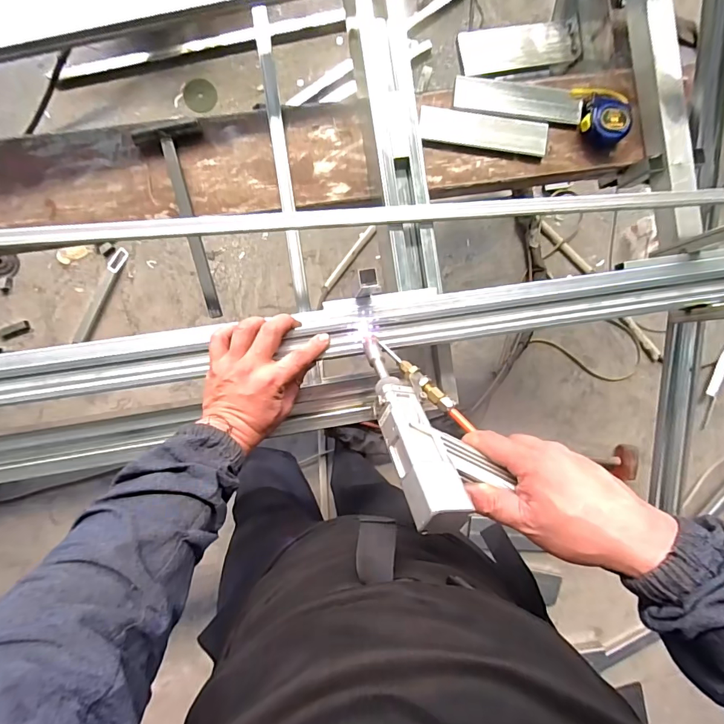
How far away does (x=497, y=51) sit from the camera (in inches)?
36.51

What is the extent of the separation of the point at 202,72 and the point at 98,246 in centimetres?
59.5

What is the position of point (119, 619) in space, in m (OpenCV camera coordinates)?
(-0.162, 0.172, 0.285)

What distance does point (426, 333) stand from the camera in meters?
0.522

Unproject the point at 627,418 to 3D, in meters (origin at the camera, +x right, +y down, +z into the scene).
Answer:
(0.864, 0.184, 1.390)

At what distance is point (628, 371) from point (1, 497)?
1936 millimetres

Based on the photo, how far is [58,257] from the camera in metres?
1.215

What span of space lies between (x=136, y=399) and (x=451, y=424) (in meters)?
0.954

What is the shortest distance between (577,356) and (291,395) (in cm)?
117.7

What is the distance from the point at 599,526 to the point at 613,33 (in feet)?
2.705

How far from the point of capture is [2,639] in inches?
9.85

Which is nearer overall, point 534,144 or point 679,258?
point 679,258

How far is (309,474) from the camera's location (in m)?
1.302

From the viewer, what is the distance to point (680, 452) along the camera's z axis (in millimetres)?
1119

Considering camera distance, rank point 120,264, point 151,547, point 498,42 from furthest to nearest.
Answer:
point 120,264, point 498,42, point 151,547

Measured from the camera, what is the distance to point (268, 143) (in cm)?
62.8

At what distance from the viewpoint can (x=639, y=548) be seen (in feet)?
0.965

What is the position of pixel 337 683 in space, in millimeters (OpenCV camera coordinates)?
(-13, 176, 234)

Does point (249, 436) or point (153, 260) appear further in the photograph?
point (153, 260)

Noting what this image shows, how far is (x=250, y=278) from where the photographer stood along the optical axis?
4.211 feet

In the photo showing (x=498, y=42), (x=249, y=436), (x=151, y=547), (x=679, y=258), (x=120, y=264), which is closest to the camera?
(x=151, y=547)

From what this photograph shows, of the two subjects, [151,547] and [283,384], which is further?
[283,384]

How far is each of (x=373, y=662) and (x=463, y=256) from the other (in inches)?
48.44
